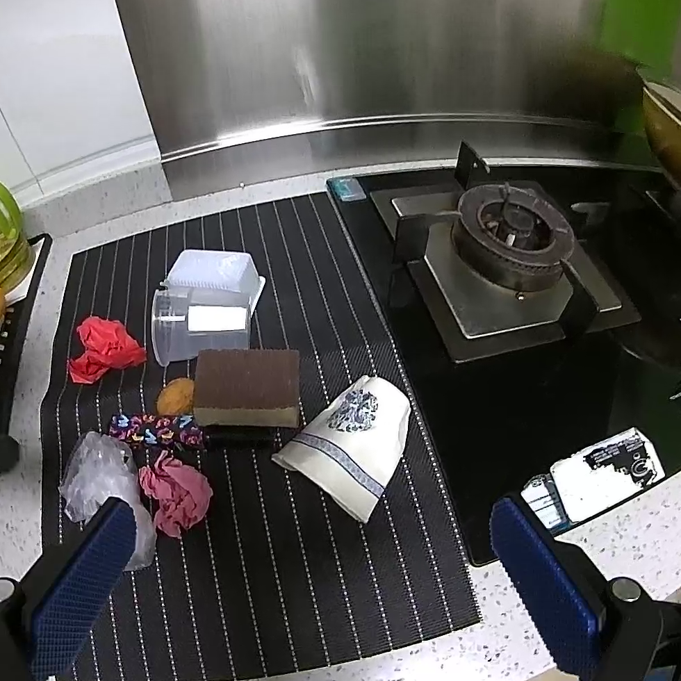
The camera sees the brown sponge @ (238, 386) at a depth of 278 mm.
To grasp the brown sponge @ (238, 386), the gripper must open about 68 mm.
